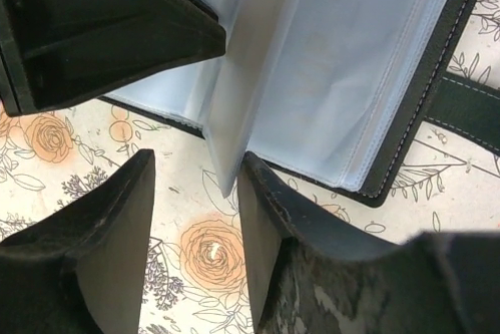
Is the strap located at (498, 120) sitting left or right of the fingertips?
Right.
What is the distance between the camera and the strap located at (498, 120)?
Approx. 16.7 centimetres.
